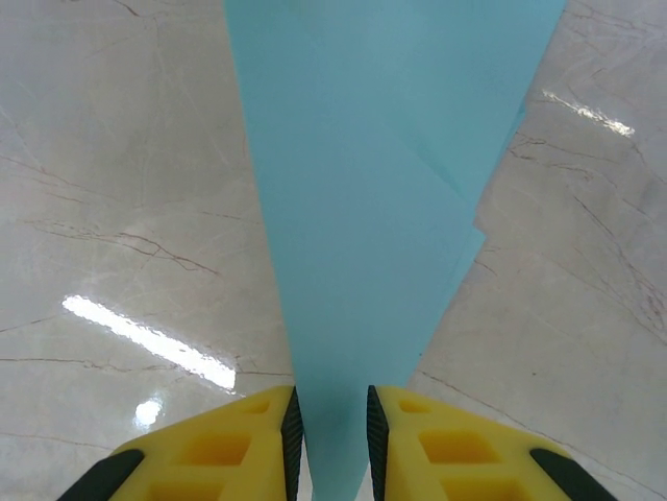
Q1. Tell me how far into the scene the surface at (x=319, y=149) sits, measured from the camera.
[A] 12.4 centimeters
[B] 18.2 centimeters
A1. A

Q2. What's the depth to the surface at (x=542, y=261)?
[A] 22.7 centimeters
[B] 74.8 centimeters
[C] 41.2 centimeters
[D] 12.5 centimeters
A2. D

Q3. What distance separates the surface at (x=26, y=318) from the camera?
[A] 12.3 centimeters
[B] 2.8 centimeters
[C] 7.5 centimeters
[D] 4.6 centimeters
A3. A

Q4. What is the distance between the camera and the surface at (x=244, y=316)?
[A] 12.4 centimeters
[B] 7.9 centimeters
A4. A

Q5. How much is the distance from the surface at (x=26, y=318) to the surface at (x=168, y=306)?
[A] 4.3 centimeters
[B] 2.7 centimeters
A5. A

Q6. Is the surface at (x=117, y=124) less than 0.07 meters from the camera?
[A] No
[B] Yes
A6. A

